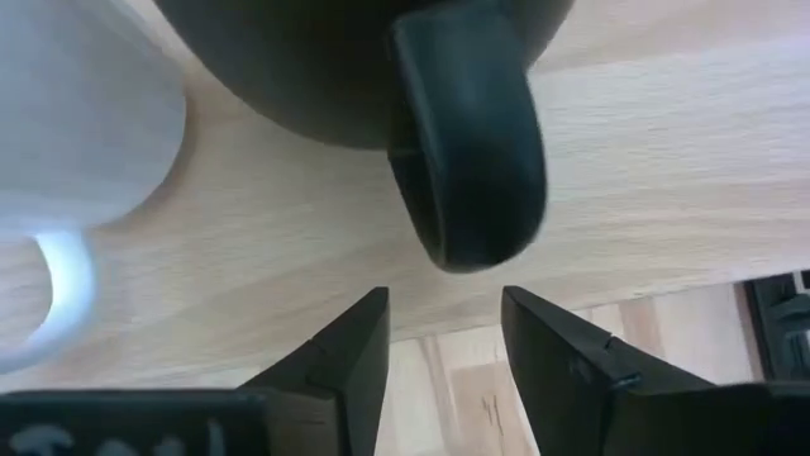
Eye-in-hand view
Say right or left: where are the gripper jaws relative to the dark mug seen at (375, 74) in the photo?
right
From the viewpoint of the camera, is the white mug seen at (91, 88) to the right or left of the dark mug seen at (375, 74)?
left
